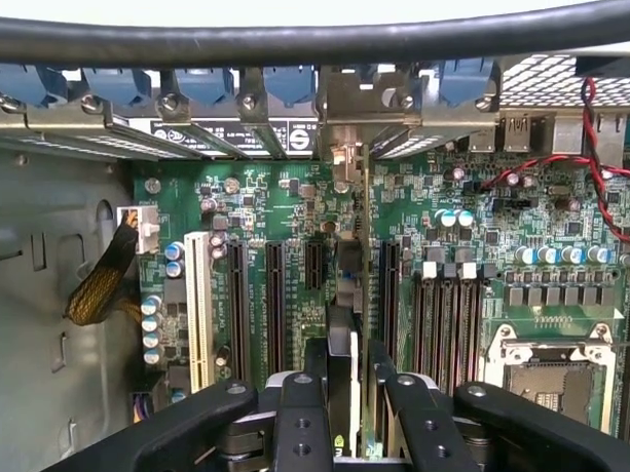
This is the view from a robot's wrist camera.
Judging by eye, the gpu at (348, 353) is 134 mm from the camera.
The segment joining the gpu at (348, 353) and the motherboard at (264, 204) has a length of 107 mm.
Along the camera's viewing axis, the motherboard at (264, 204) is 217 mm out.
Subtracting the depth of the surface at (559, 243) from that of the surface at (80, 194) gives -45 mm.
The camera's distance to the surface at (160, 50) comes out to 63 mm.
